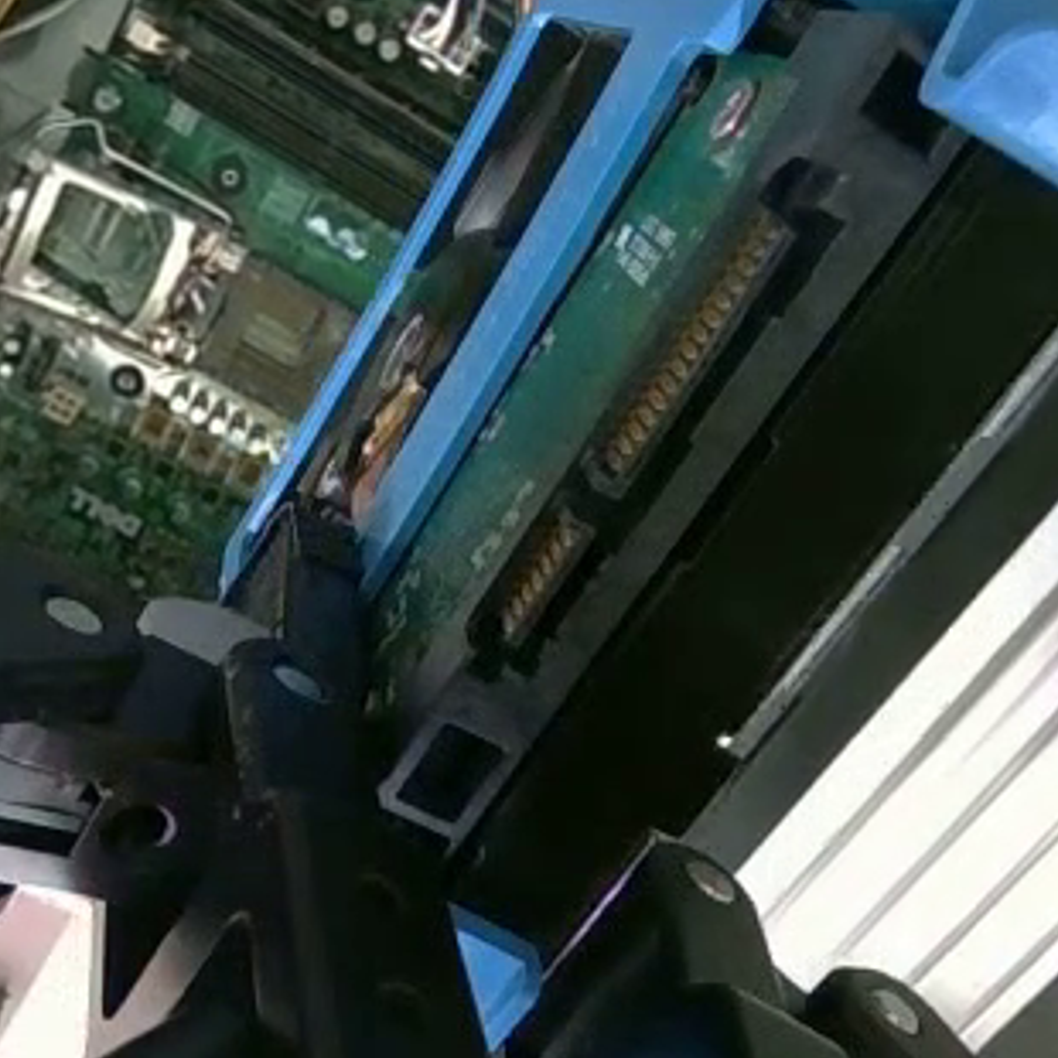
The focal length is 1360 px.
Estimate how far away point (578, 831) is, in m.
0.128
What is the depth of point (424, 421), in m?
0.157
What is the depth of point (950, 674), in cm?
54.0
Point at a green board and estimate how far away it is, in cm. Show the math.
Pixel: (639, 274)
Endpoints: (380, 702), (776, 60)
Size in pixels = sqrt((776 - 380)**2 + (702 - 60)**2) = 754 px
Real size ~ 6.7 cm
Depth = focal length * real size / size in pixels = 1360 * 6.7 / 754 = 12.1 cm
